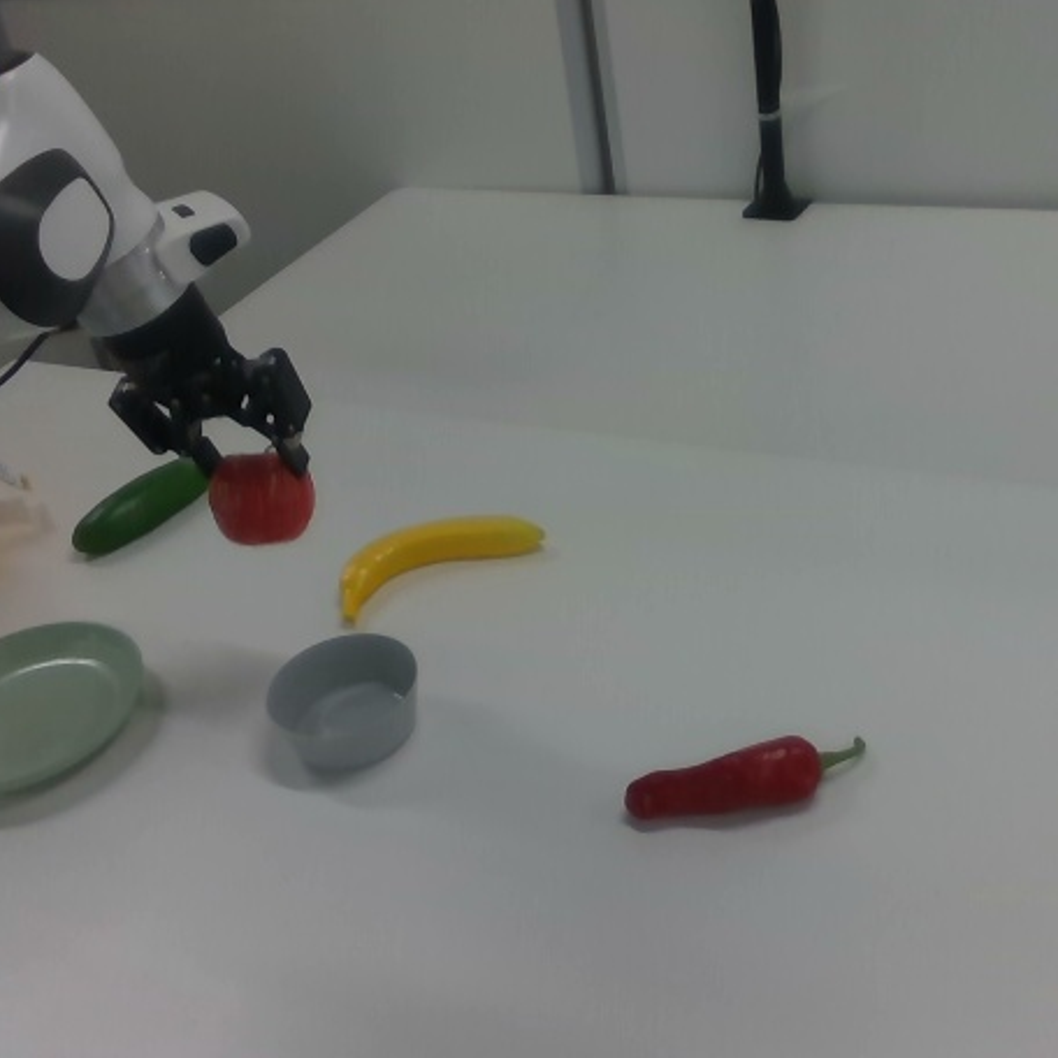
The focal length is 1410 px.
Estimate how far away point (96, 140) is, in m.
0.879
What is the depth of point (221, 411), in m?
1.017
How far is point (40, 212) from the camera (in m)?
0.805
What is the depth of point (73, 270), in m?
0.825
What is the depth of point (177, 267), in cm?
93.5
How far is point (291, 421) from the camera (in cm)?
102.0
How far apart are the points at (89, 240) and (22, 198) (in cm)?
4.8
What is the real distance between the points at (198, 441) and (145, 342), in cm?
13.5
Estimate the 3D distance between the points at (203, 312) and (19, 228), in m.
0.188
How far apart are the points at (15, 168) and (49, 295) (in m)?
0.077
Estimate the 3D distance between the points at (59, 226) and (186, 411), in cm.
22.8
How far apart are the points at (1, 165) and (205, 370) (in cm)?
22.0
